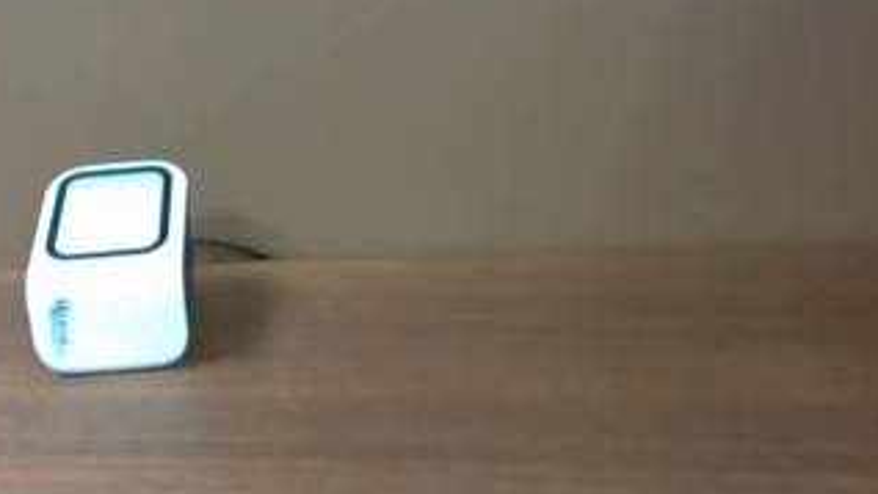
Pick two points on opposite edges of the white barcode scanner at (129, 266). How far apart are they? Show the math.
True size ≈ 9.2 cm
Edge pixels: (28, 270), (188, 265)
Size in the image = √((188 − 28)² + (270 − 265)²) = 160 px
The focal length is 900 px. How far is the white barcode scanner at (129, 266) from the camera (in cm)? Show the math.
Depth = focal length × true size / size in the image = 900 × 9.2 / 160 = 51.8 cm
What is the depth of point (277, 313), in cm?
57.0
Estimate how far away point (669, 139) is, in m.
0.58
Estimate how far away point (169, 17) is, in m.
0.58
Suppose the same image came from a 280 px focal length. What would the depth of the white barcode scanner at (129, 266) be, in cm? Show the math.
Depth = focal length × true size / size in the image = 280 × 9.2 / 160 = 16.1 cm
